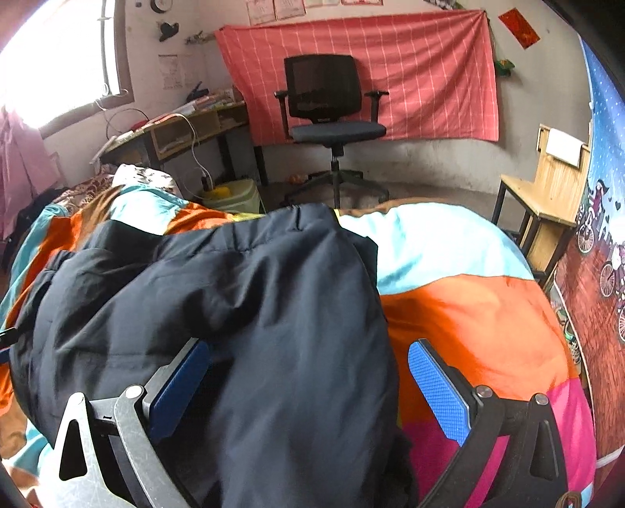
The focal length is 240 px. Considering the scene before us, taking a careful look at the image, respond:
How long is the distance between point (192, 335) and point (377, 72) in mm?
1697

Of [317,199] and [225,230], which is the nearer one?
[225,230]

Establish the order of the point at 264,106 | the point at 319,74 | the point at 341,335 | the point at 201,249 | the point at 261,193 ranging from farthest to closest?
the point at 261,193, the point at 264,106, the point at 319,74, the point at 201,249, the point at 341,335

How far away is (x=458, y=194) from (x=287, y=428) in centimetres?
184.5

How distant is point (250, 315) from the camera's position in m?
0.154

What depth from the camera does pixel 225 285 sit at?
0.161m

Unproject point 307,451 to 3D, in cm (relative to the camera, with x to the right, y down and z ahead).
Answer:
(-0.1, 8.6, 9.2)

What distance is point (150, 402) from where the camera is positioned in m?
0.061

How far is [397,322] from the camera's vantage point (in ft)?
0.860

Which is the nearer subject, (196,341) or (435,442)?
(196,341)

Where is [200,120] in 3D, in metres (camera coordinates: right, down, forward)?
(-0.522, -0.725, 0.913)

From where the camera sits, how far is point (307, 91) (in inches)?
44.80

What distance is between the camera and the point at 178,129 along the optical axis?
783 millimetres

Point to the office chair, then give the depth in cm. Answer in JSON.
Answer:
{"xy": [332, 106], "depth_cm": 120.4}

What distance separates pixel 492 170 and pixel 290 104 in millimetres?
1529

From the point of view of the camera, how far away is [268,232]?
0.209 meters

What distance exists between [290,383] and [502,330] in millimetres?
238

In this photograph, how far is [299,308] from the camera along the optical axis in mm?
151
